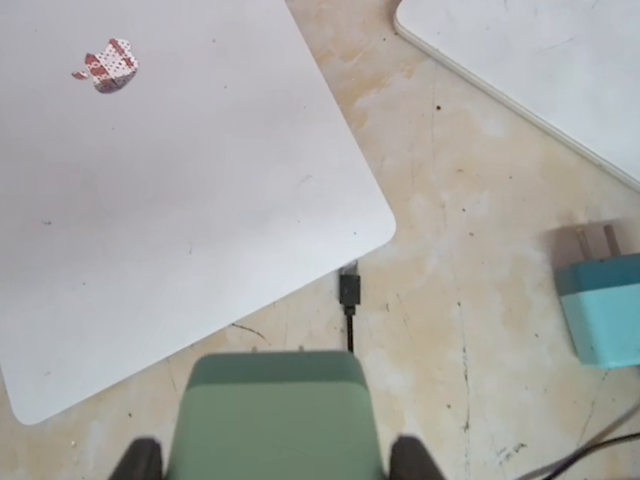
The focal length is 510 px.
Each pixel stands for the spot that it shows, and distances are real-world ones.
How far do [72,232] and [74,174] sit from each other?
0.031 metres

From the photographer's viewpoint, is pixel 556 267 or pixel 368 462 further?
pixel 556 267

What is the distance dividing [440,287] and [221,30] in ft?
0.592

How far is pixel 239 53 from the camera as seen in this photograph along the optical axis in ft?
0.926

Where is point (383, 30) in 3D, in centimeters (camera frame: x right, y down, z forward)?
(3.7, -11.7, 30.0)

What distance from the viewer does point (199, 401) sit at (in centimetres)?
11.0

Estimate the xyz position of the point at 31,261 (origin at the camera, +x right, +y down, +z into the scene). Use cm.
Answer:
(-15.6, 1.0, 26.6)

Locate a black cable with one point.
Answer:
[349, 290]

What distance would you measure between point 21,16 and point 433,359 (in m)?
0.301

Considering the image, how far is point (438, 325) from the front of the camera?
0.910 feet

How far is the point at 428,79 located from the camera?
295mm

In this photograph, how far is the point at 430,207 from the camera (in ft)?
0.937

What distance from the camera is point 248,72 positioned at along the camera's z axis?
0.281 metres

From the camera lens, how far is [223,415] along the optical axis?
10.7 cm

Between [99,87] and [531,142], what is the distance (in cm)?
24.5

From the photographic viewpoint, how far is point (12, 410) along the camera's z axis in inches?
10.59

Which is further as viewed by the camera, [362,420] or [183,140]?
[183,140]

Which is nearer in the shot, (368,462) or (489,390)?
(368,462)
